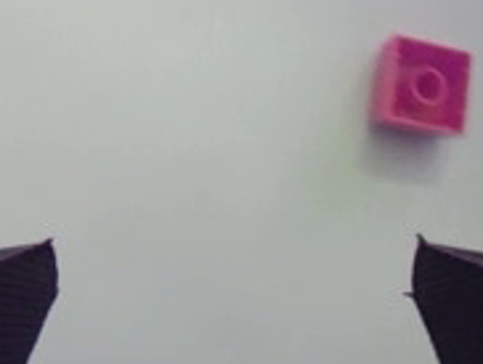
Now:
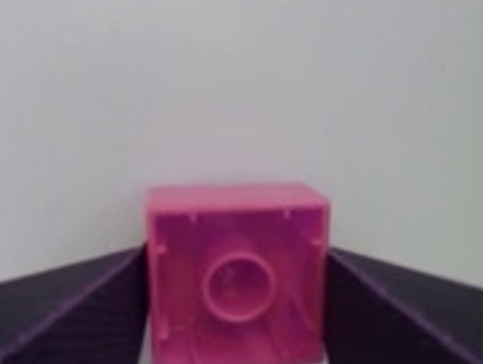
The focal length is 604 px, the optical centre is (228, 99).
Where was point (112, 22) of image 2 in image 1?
out of view
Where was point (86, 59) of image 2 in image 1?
out of view
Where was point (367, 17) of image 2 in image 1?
out of view
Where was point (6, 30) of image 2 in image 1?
out of view
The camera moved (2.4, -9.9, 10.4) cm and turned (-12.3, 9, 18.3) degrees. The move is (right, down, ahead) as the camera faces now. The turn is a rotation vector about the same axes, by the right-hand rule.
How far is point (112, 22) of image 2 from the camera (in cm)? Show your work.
Same point in image 1: out of view, so can't triangulate
Estimated depth ~ 11.7 cm
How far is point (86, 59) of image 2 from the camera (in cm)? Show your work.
Same point in image 1: out of view, so can't triangulate
Estimated depth ~ 11.7 cm
